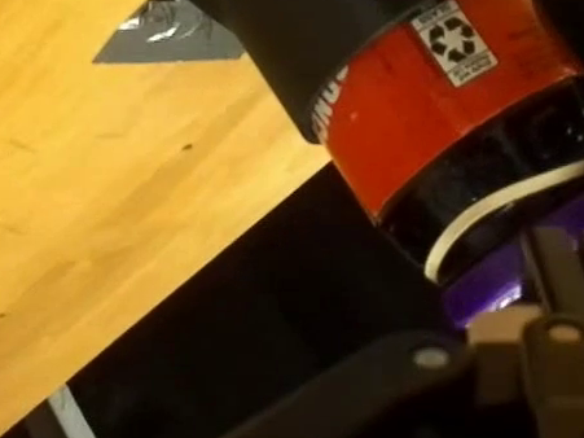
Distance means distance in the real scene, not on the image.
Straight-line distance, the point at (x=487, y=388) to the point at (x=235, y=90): 11.8 inches.
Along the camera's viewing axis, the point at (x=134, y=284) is 22.9 inches out.
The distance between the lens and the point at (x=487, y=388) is 4.8 inches.
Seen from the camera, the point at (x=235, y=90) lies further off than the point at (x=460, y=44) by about 6.9 inches.
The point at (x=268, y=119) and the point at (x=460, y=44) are 9.2 inches apart.
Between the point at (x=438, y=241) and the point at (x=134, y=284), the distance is 14.6 inches.
